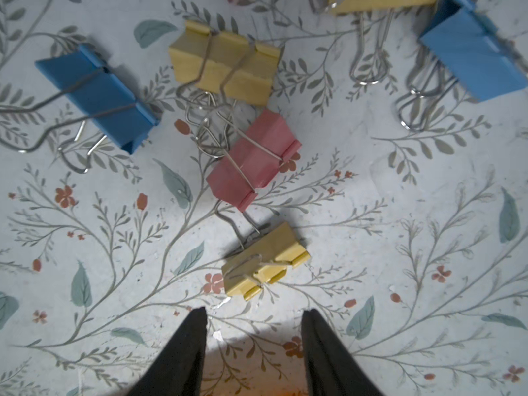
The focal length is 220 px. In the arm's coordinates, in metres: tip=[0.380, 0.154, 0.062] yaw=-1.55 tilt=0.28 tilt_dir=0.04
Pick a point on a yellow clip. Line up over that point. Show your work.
Yellow clip: at (265, 264)
Where the gripper would land: (258, 278)
Offset right in the image ≈ 0.004 m
Offset up in the image ≈ 0.009 m
Image right, in the arm's axes = (cos(yaw), sin(yaw)) = (cos(-1.55), sin(-1.55)) = (0.021, -1.000)
Image up, in the arm's axes = (-sin(yaw), cos(yaw)) = (1.000, 0.021)
Move = offset right · image right + offset up · image up = 0.004 · (0.021, -1.000) + 0.009 · (1.000, 0.021) = (0.009, -0.004) m
New position = tip + move = (0.380, 0.154) + (0.009, -0.004) = (0.389, 0.150) m
Length of the move = √(0.009² + (-0.004)²) = 0.010 m
Lined up before the move (within 0.02 m)? 0.010 < 0.02, so yes
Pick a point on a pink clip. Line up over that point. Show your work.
Pink clip: at (255, 160)
Where the gripper would land: (258, 278)
Offset right in the image ≈ -0.002 m
Offset up in the image ≈ 0.062 m
Image right, in the arm's axes = (cos(yaw), sin(yaw)) = (cos(-1.55), sin(-1.55)) = (0.021, -1.000)
Image up, in the arm's axes = (-sin(yaw), cos(yaw)) = (1.000, 0.021)
Move = offset right · image right + offset up · image up = -0.002 · (0.021, -1.000) + 0.062 · (1.000, 0.021) = (0.062, 0.003) m
New position = tip + move = (0.380, 0.154) + (0.062, 0.003) = (0.442, 0.157) m
Length of the move = √(0.062² + 0.003²) = 0.062 m
Lined up before the move (within 0.02 m)? 0.062 ≥ 0.02, so no
